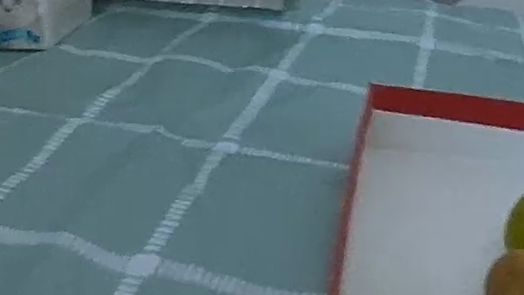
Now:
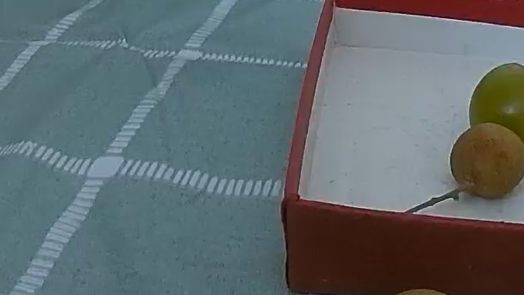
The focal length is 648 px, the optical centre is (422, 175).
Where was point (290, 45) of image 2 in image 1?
[328, 142]
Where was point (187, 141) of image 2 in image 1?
[224, 244]
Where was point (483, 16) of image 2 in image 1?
[520, 124]
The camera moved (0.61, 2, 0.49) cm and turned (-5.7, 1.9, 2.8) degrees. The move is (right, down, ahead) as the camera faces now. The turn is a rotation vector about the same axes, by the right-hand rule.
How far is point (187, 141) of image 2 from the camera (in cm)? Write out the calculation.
Same point in image 1: (224, 244)
Lens distortion: too large to triangulate
Depth ~ 24.2 cm
